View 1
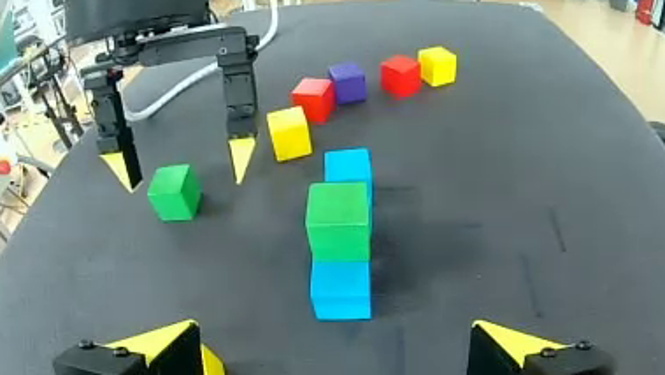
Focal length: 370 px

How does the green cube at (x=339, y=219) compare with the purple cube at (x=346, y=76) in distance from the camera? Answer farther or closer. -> Closer
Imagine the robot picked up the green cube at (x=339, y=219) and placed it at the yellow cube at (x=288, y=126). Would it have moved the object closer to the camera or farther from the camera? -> Farther
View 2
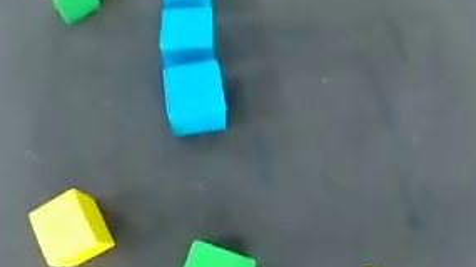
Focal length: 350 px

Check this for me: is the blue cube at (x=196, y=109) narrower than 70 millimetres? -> Yes
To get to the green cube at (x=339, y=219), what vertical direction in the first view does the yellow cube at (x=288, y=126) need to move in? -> Down
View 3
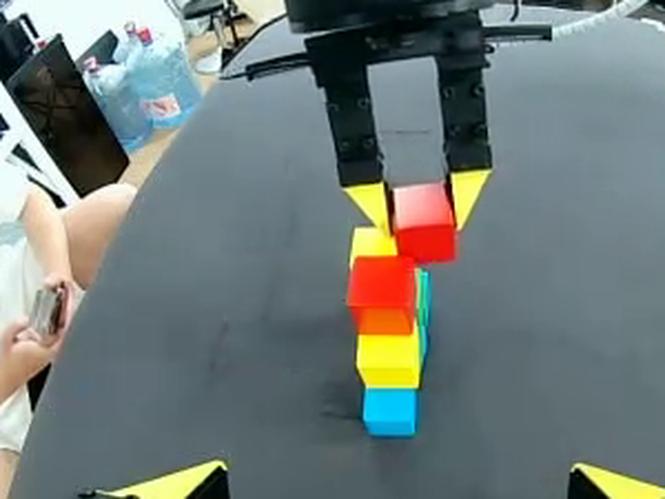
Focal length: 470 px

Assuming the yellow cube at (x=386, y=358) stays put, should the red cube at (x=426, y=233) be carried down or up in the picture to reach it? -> Down
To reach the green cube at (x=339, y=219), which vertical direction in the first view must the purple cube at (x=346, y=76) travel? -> Down
